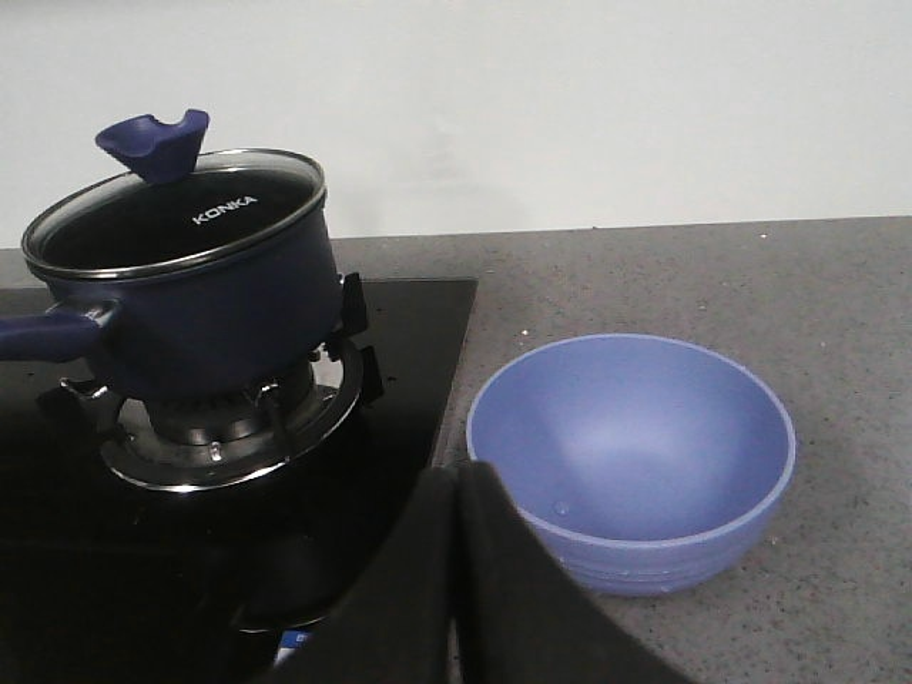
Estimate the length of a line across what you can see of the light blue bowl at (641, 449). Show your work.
Real size: about 14.8 cm
Opposite edges: (553, 343), (736, 560)
Size in pixels = sqrt((736 - 553)^2 + (560 - 343)^2) = 284 px
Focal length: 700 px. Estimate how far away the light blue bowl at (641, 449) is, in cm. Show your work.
Distance from the camera = focal length * real size / size in pixels = 700 * 14.8 / 284 = 36.5 cm
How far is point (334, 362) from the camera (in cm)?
51.3
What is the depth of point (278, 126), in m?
0.665
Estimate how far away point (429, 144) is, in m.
0.660
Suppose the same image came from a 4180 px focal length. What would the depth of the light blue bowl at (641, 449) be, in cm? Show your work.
Distance from the camera = focal length * real size / size in pixels = 4180 * 14.8 / 284 = 217.8 cm
